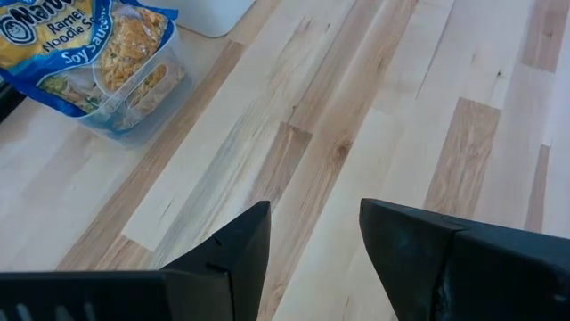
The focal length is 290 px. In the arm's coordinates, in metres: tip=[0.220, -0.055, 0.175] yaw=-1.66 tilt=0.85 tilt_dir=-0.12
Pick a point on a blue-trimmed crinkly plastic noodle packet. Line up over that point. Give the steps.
Blue-trimmed crinkly plastic noodle packet: pixel (82, 45)
Going straight down, the gripper lands at: (294, 276)
Error right in the picture ~ -0.177 m
Error up in the picture ~ 0.163 m
Picture right, in the arm's axes = (cos(yaw), sin(yaw)) = (cos(-1.66), sin(-1.66)) = (-0.089, -0.996)
Picture up, in the arm's axes = (-sin(yaw), cos(yaw)) = (0.996, -0.089)
Move = error right * picture right + error up * picture up = -0.177 * (-0.089, -0.996) + 0.163 * (0.996, -0.089) = (0.178, 0.162) m
Target = tip + move = (0.220, -0.055) + (0.178, 0.162) = (0.398, 0.107) m
Length of the move = sqrt(0.178**2 + 0.162**2) = 0.241 m
Lined up to begin with (within 0.02 m)? 0.241 >= 0.02, so no
